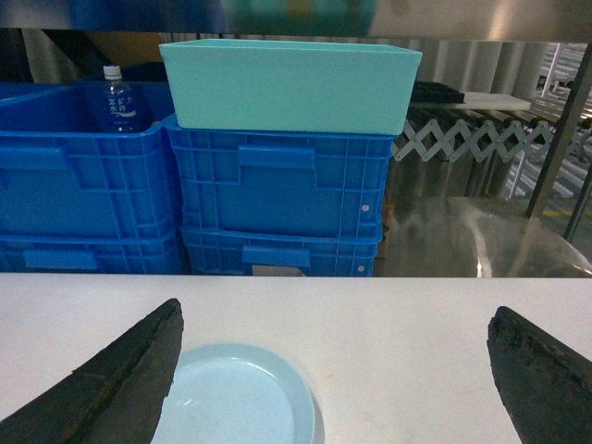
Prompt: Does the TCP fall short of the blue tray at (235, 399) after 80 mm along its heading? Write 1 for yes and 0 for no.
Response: 1

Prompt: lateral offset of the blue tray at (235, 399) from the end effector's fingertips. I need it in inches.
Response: left: 3.1 in

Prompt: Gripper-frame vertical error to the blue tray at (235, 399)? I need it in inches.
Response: down: 10.2 in

